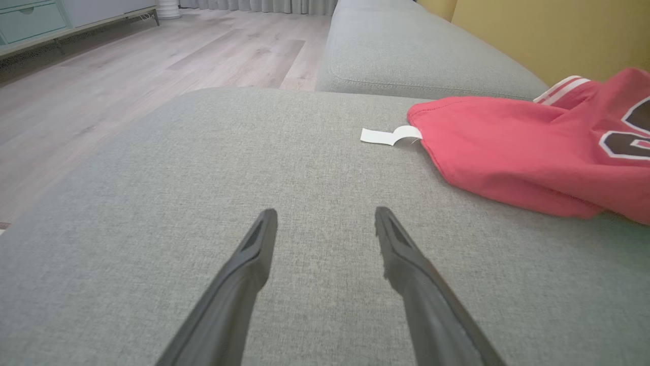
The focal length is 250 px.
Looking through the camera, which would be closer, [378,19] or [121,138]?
[121,138]

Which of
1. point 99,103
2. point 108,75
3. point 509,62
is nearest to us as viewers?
point 509,62

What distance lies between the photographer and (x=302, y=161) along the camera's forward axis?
23.0cm

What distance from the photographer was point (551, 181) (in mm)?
166

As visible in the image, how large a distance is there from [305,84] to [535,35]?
1.004 m

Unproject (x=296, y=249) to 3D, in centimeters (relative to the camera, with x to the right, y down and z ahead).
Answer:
(-1.9, 3.7, 16.5)

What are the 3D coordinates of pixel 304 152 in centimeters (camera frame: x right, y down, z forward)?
(-1.9, -4.1, 24.1)

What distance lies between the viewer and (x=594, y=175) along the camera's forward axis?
15.6 centimetres

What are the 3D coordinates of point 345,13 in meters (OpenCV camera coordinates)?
(0.093, -0.811, 1.093)

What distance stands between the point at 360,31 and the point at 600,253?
0.790 m

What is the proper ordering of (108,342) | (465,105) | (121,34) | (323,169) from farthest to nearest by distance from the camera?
1. (121,34)
2. (465,105)
3. (323,169)
4. (108,342)

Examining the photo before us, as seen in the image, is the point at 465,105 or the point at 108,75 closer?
the point at 465,105

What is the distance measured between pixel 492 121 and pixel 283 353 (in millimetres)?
269

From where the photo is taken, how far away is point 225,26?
2369mm

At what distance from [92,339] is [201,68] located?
1711mm

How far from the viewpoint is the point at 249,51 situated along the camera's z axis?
176.7cm

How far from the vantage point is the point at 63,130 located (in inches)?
36.63

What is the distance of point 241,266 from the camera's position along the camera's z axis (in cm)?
7.6

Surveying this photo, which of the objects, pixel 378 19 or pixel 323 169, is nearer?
pixel 323 169

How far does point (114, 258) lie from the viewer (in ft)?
0.525

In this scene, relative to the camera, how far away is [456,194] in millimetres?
202

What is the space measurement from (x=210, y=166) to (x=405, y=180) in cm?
17.4

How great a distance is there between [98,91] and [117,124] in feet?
1.420
